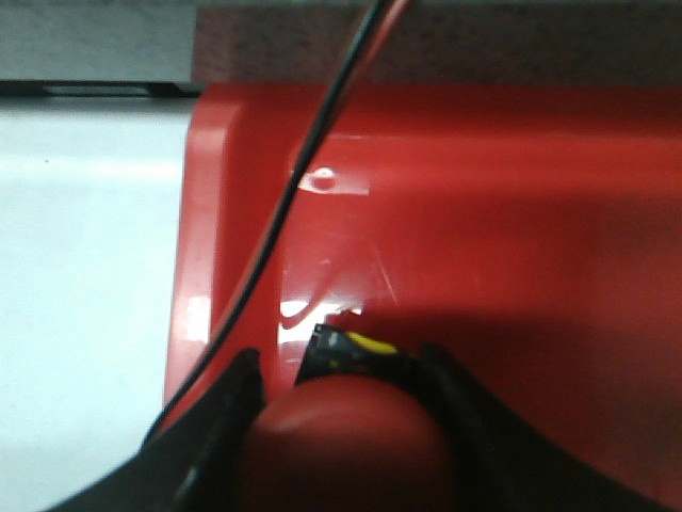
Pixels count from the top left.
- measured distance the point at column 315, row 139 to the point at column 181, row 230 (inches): 1.8
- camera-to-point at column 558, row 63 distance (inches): 4.2
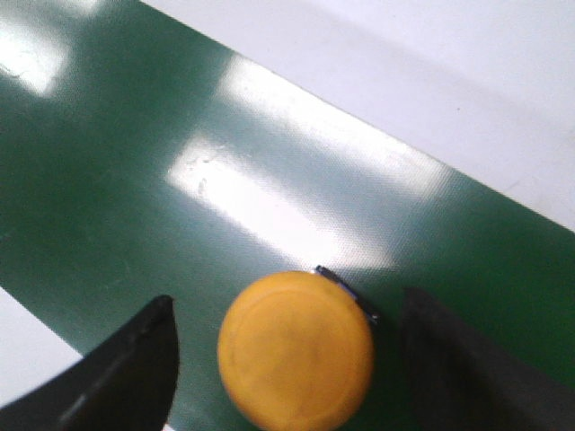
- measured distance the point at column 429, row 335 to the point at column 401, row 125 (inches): 7.4
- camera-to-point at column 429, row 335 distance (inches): 3.7
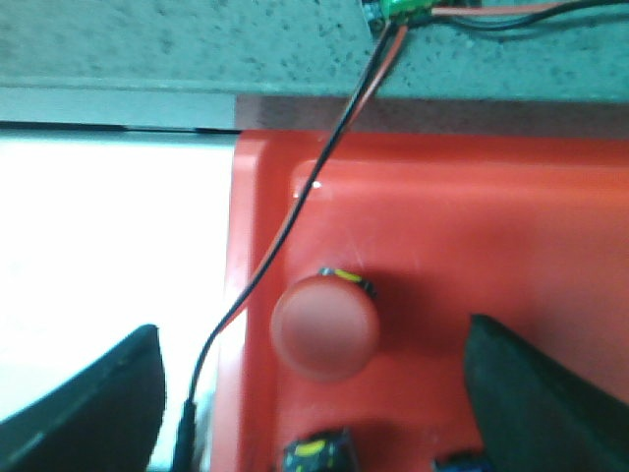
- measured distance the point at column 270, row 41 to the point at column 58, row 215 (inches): 6.5
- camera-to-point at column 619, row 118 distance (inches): 6.3
